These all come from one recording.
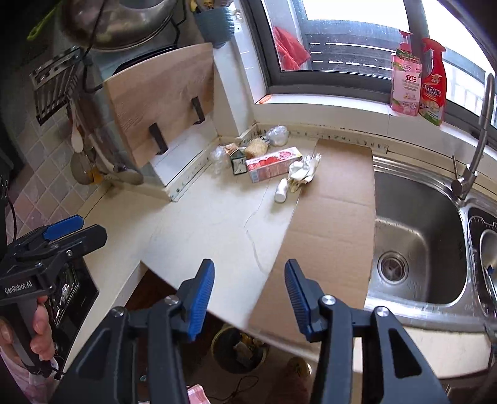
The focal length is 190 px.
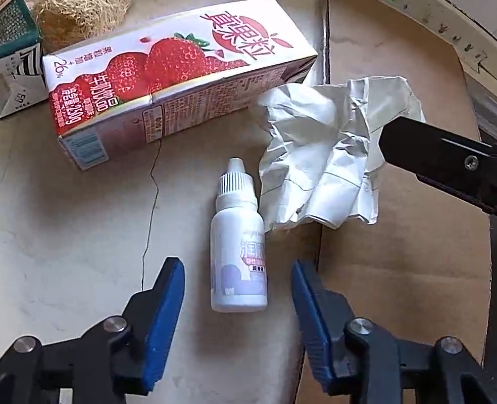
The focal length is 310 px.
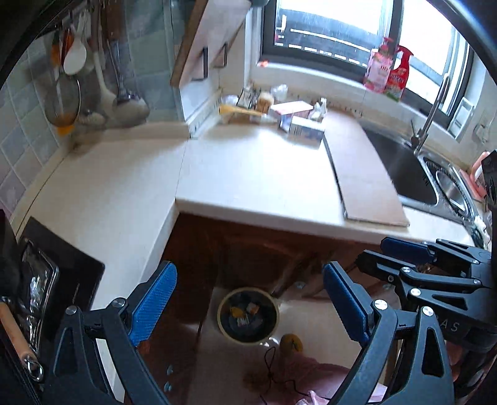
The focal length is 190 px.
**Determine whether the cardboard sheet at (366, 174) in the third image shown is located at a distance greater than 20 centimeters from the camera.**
yes

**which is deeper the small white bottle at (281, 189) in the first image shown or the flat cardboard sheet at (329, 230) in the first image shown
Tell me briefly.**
Probably the small white bottle.

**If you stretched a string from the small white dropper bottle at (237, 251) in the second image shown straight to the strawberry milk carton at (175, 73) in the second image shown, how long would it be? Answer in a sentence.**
It's about 8.0 centimeters.

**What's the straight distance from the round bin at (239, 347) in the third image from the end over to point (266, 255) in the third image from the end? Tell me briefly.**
73.6 centimeters

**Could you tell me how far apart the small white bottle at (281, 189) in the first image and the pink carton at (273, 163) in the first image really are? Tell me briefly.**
roughly 8.3 centimeters

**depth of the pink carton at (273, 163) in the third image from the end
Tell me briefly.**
42.9 centimeters from the camera.

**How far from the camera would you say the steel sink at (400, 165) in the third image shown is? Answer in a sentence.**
It's roughly 57.7 centimeters from the lens.

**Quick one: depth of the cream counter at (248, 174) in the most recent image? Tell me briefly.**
Approximately 35.0 centimeters.

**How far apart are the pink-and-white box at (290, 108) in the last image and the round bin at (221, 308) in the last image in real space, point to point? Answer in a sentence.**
My estimate is 71.2 centimeters.

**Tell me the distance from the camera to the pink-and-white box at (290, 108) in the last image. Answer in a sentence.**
The camera is 46.2 centimeters from the pink-and-white box at (290, 108) in the last image.

